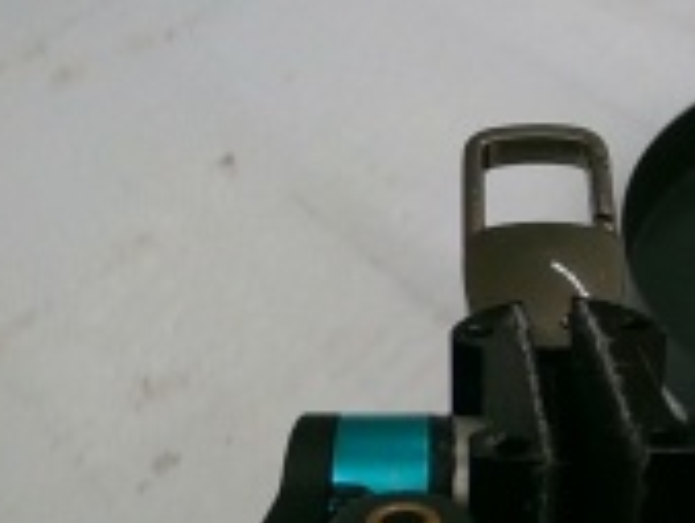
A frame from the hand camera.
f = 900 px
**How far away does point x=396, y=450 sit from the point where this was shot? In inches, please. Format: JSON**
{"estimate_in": 3.4}

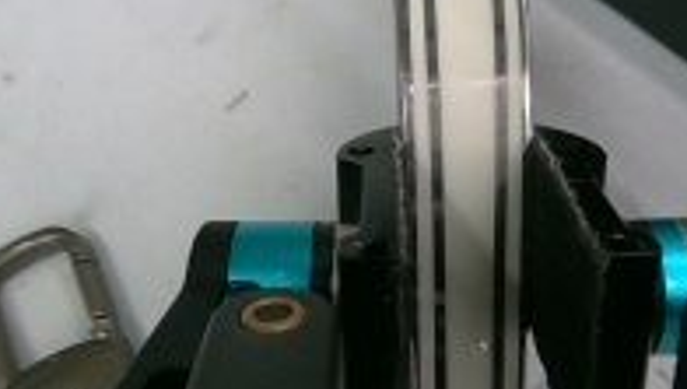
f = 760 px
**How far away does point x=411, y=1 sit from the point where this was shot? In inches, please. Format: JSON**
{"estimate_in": 3.5}

